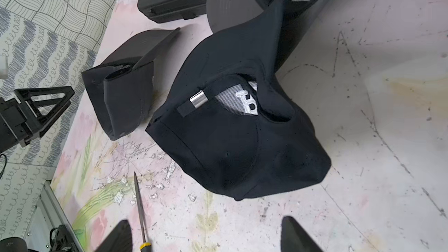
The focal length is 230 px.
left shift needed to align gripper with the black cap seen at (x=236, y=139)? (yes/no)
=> no
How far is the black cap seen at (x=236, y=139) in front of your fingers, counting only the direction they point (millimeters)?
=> approx. 178 millimeters
